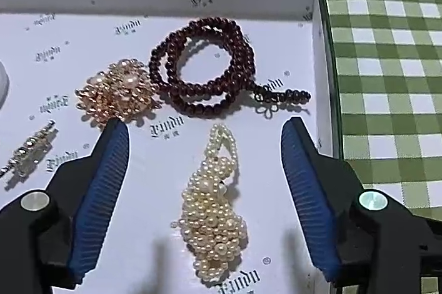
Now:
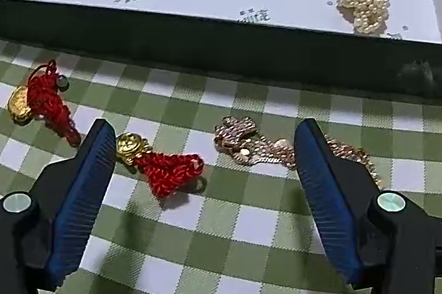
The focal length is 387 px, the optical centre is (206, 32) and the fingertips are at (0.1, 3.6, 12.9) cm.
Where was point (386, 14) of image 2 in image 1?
[233, 257]
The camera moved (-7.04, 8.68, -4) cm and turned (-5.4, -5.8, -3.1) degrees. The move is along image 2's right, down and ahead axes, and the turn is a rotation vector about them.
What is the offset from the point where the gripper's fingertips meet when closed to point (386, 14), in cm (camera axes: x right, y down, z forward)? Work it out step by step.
Same point in image 1: (233, 257)
Lens distortion: too large to triangulate
Depth by eye ≈ 18.4 cm
Right of the camera ≈ 9.3 cm
Down from the camera ≈ -0.9 cm
From the fingertips = (right, down, depth) - fingertips = (9.3, -0.9, 18.4) - (0.1, 3.6, 12.9) = (9.2, -4.5, 5.5) cm
Would closing now pinch that exact spot? no
